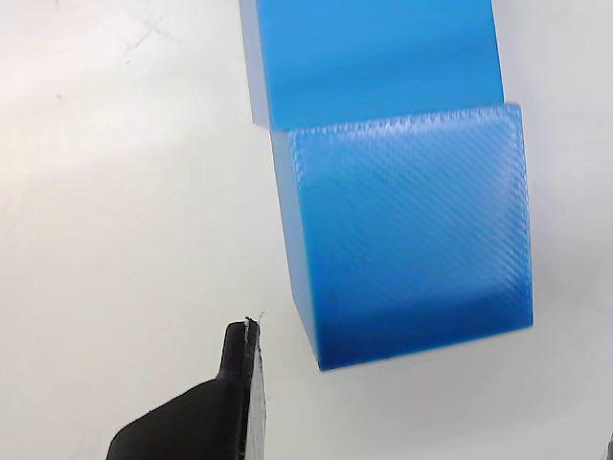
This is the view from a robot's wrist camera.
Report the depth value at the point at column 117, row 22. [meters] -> The depth is 0.176 m.
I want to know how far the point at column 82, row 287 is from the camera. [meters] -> Around 0.190 m.
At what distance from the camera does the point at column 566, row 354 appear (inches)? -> That's 8.6 in.
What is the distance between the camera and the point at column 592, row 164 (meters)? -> That's 0.206 m.
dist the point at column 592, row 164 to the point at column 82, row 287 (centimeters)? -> I'd say 17.0 cm.
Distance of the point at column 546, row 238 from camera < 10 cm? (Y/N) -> N.
